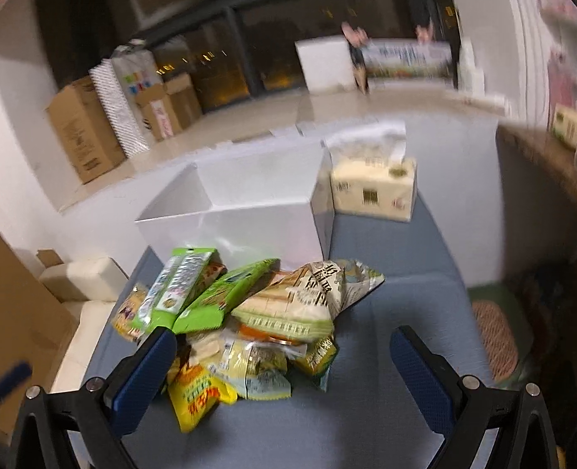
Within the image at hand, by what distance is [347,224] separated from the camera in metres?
0.412

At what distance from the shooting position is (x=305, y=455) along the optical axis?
0.176 m

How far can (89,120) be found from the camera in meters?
0.623

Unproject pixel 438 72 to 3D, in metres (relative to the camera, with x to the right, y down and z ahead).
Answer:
(0.467, -0.515, 0.581)

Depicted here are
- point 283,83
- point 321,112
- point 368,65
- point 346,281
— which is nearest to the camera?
point 346,281

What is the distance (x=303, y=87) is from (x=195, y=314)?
3.097 feet

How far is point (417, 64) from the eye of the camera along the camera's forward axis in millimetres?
582

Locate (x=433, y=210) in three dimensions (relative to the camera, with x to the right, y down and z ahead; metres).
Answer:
(0.362, -0.065, 0.569)

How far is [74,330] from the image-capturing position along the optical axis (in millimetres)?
680

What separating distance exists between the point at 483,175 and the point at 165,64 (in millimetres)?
1206

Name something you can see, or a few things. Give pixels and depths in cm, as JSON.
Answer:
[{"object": "white box", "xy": [244, 212], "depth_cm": 29.4}, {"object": "tissue box", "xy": [373, 187], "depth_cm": 37.1}]

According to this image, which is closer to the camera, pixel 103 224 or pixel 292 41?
pixel 103 224

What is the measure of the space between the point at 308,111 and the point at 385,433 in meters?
0.609

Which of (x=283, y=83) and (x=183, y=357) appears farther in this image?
(x=283, y=83)

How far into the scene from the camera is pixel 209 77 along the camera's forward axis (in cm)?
88.9

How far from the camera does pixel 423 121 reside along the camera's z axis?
0.438 metres

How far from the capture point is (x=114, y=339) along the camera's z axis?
33.2cm

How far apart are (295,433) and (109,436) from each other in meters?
0.220
